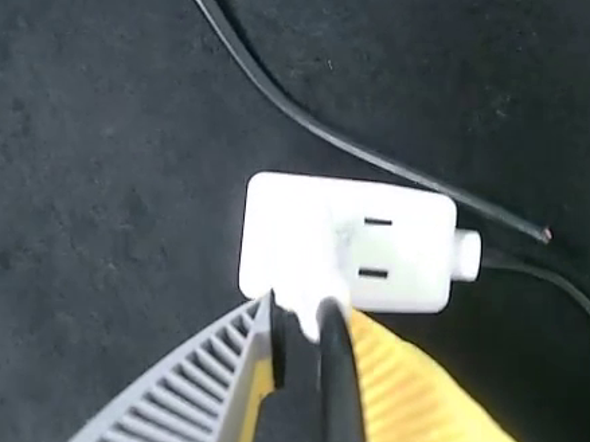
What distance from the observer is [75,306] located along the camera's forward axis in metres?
0.176

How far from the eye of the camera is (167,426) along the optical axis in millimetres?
91

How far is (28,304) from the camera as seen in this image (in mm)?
176

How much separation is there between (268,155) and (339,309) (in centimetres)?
6.7

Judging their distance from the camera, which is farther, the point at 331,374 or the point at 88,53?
the point at 88,53

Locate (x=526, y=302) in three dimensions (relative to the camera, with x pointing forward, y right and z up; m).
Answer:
(0.176, 0.067, -0.024)

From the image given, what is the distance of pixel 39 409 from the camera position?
0.577 ft

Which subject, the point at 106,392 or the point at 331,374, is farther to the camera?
the point at 106,392

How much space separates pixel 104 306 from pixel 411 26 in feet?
0.392

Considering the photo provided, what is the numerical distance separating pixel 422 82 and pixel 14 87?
4.57 inches

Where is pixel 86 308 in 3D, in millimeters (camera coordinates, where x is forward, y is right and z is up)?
(176, -59, -25)

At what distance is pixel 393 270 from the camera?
0.151 metres

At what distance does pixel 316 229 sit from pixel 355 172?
39 mm

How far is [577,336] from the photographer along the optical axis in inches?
6.91

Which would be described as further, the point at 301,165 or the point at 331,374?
the point at 301,165

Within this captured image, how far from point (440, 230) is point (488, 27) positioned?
0.065m

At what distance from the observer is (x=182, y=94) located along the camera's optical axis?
175 millimetres

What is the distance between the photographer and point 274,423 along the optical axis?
0.571ft

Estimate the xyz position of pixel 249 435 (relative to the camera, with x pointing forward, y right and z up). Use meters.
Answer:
(0.101, -0.007, -0.035)

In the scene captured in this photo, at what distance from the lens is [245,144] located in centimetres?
17.5

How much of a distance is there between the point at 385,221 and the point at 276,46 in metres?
0.064
